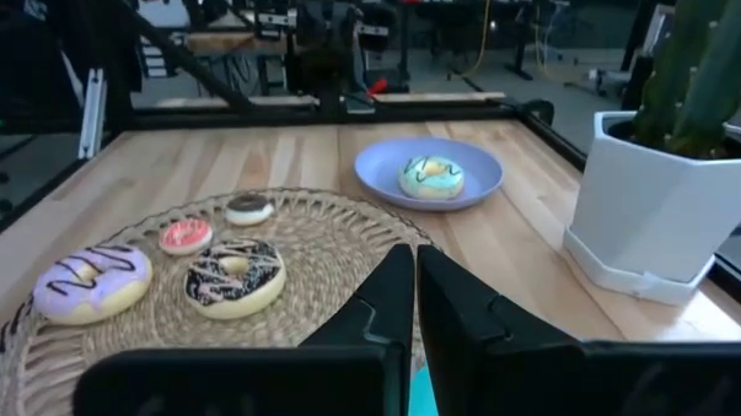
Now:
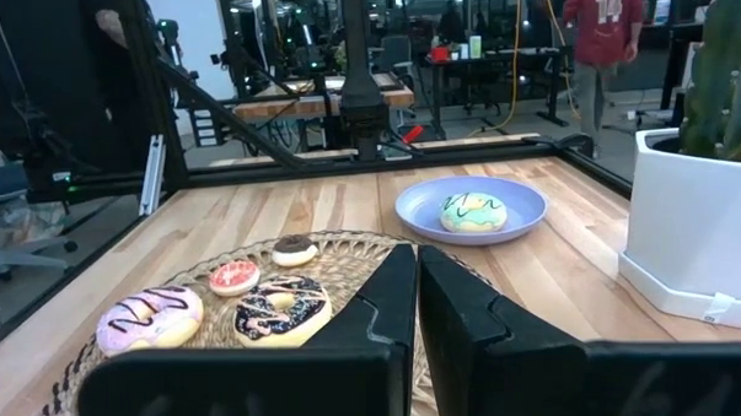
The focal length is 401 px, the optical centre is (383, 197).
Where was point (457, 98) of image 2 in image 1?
[425, 42]
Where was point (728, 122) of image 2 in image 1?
[679, 114]
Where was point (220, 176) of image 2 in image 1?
[170, 118]
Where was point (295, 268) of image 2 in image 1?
[250, 227]
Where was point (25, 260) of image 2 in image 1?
out of view
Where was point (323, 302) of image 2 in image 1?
[278, 268]
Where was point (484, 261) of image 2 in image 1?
[438, 227]
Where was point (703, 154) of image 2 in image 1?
[652, 143]
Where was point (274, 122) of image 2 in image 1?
[231, 56]
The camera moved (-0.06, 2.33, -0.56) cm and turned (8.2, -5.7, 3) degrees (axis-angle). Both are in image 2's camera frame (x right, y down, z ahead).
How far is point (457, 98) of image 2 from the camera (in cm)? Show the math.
In image 1: (425, 42)
Lens distortion: small
With the camera's turn undone = (425, 42) rotated by (-8.2, 5.7, -3) degrees = (457, 100)
Parallax in y = 100 - 98 = 2 px, too small to triangulate
Depth by eye ≈ 416.5 cm
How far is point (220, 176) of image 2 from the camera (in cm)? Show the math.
In image 1: (170, 118)
Lens distortion: small
With the camera's turn undone = (170, 118) rotated by (-8.2, 5.7, -3) degrees = (219, 188)
Parallax in y = 188 - 176 = 12 px
Pixels from centre = 188 - 197 = -9 px
Depth = (focal length × move down - pixels from centre × move ahead) / parallax = (401 × 2.33 - (-9) × (-0.56)) / 12 = (934.33 - 5.04) / 12 = 929.29 / 12 = 77.4 cm
